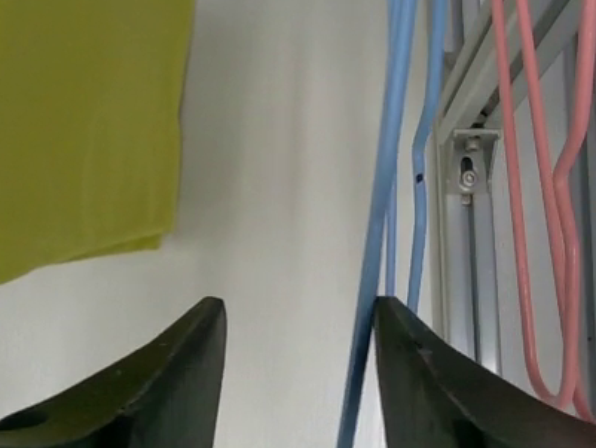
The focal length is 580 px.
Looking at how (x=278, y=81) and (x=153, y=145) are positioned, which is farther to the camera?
(x=278, y=81)

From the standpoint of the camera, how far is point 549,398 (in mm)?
438

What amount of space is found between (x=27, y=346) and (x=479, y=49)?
40.9cm

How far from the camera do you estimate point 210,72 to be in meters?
0.523

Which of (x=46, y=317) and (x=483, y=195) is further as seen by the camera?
(x=46, y=317)

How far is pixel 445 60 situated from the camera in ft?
1.537

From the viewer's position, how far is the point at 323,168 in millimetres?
500

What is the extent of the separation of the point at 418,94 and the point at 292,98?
111 mm

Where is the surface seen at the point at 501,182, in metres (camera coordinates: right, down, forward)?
(0.163, -0.033, 0.460)

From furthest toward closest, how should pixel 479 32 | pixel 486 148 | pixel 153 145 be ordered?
pixel 486 148
pixel 153 145
pixel 479 32

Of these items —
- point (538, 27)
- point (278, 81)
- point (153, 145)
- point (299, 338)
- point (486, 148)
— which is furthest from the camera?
point (278, 81)

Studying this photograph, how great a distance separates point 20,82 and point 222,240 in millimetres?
257

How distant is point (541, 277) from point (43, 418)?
44.9 centimetres

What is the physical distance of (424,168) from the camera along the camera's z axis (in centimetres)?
48.5

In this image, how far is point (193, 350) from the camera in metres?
0.107

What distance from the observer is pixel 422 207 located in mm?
484

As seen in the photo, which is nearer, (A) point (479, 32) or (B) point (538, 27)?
(B) point (538, 27)

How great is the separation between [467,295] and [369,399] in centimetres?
11.3

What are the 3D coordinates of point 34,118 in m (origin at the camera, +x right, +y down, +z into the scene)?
(-0.116, -0.047, 0.260)

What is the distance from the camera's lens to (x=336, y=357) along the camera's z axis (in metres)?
0.466

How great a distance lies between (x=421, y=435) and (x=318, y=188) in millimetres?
409

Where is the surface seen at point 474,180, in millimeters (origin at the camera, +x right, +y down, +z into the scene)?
(136, -33, 443)

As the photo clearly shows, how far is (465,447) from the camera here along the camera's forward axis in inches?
2.64
